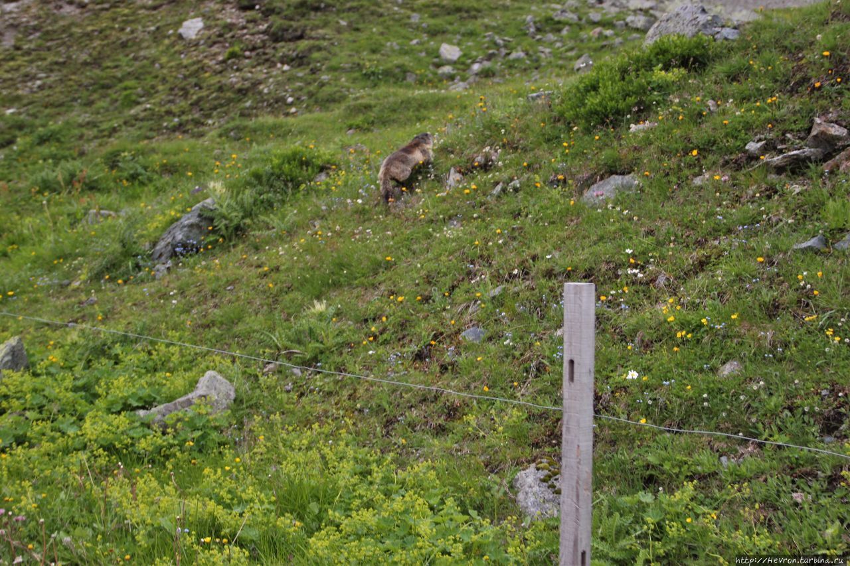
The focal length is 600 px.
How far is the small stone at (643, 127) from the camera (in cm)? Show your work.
Opposite edges: (629, 128), (657, 124)
True span ≈ 36.0 cm
Apparent span = √((657 − 629)² + (128 − 124)²) = 28 px
Distance = focal length × true span ÷ apparent span = 600 × 36.0 ÷ 28 = 771.4 cm
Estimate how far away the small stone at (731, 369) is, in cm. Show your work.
Opposite edges: (717, 373), (741, 365)
True span ≈ 18.8 cm
Apparent span = √((741 − 717)² + (373 − 365)²) = 25 px
Distance = focal length × true span ÷ apparent span = 600 × 18.8 ÷ 25 = 451.2 cm
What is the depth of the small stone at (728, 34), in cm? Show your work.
Opposite edges: (714, 34), (739, 34)
True span ≈ 35.6 cm
Apparent span = 739 − 714 = 25 px
Distance = focal length × true span ÷ apparent span = 600 × 35.6 ÷ 25 = 854.4 cm
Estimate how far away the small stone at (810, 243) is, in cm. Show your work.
Opposite edges: (794, 250), (825, 237)
True span ≈ 28.6 cm
Apparent span = √((825 − 794)² + (250 − 237)²) = 34 px
Distance = focal length × true span ÷ apparent span = 600 × 28.6 ÷ 34 = 504.7 cm
